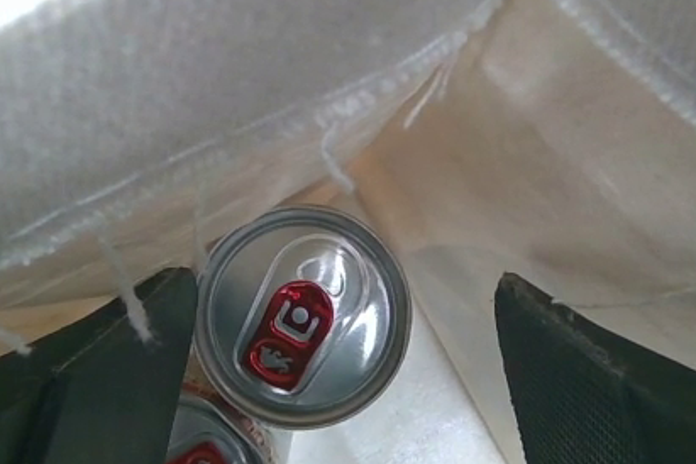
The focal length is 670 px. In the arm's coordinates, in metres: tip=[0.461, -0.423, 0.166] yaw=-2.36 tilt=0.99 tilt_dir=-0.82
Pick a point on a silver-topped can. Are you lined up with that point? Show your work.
Silver-topped can: at (303, 303)
Spot straight below the gripper: (338, 284)
Error right in the picture ≈ -0.008 m
Error up in the picture ≈ -0.004 m
Picture right, in the arm's axes = (cos(yaw), sin(yaw)) = (cos(-2.36), sin(-2.36)) = (-0.710, -0.704)
Picture up, in the arm's axes = (-sin(yaw), cos(yaw)) = (0.704, -0.710)
Move = error right × picture right + error up × picture up = -0.008 × (-0.710, -0.704) + (-0.004) × (0.704, -0.710) = (0.003, 0.008) m
Goal = tip + move = (0.461, -0.423) + (0.003, 0.008) = (0.464, -0.415) m
Distance to move = √(0.003² + 0.008²) = 0.009 m
Lined up (within 0.02 m)? 0.009 < 0.02, so yes
